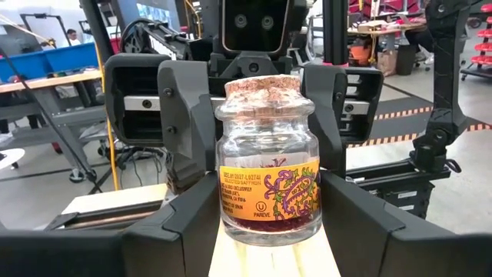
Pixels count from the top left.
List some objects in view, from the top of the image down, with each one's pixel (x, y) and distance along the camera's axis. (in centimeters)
1. wooden workbench: [402, 28]; 398.1 cm
2. blue plastic bin: [81, 55]; 205.8 cm
3. blue plastic bin: [36, 65]; 208.9 cm
4. wooden workbench: [34, 84]; 198.0 cm
5. wooden workbench: [313, 257]; 47.0 cm

